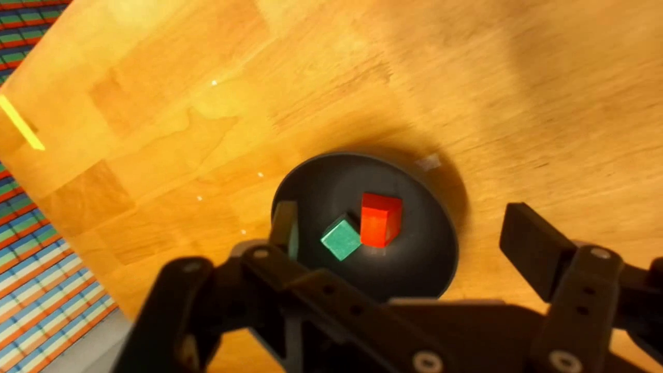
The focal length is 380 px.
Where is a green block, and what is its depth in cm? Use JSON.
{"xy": [339, 240], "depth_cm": 38.8}
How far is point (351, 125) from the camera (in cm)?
35.5
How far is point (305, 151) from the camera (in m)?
0.386
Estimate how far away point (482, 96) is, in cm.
30.2
